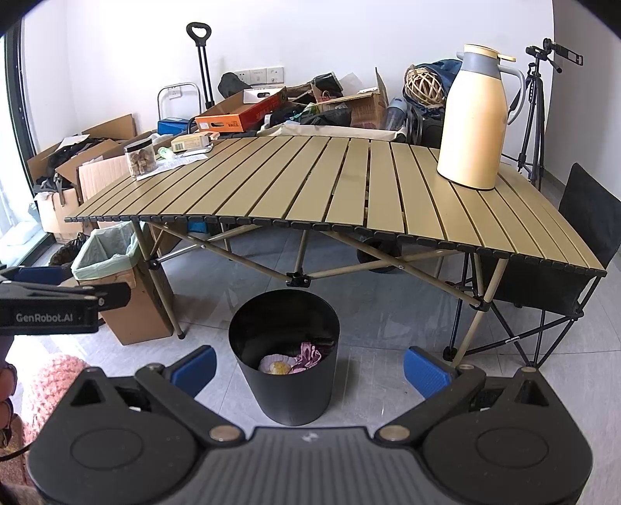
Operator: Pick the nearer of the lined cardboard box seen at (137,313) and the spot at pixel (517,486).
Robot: the spot at pixel (517,486)
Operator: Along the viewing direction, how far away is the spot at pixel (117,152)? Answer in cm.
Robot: ~114.5 cm
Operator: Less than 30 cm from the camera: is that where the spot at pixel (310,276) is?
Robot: no
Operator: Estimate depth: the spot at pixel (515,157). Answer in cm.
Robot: ~111.8 cm
